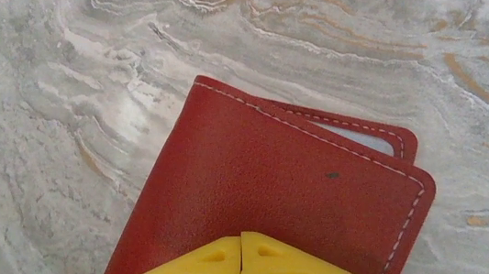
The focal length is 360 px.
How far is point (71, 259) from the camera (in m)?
0.113
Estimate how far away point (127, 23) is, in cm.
13.4
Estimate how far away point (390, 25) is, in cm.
10.9
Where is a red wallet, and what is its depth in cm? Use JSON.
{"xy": [249, 163], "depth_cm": 9.3}
